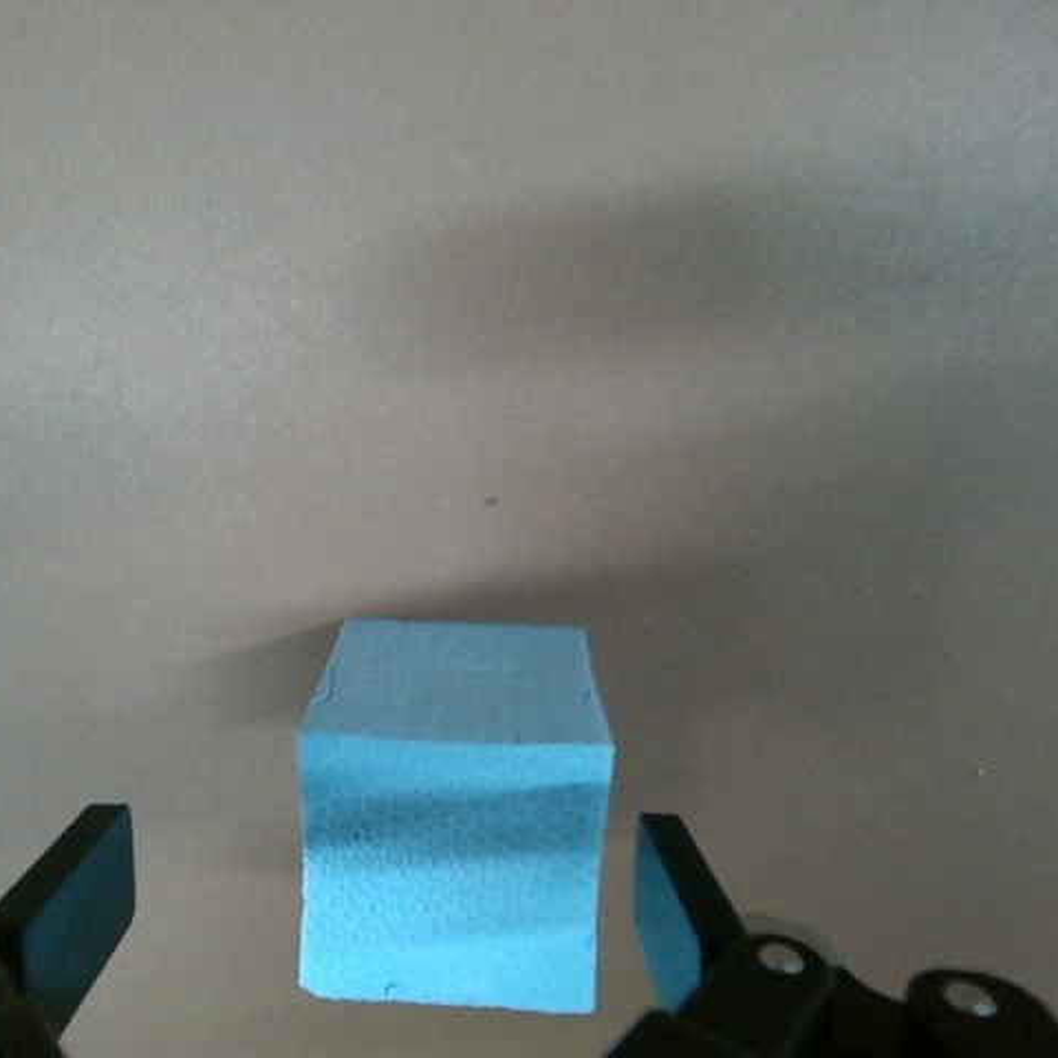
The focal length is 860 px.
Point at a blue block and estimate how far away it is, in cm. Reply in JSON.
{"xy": [455, 739], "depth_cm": 15.1}
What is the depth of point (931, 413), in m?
0.189
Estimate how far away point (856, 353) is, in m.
0.187
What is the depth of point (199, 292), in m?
0.192
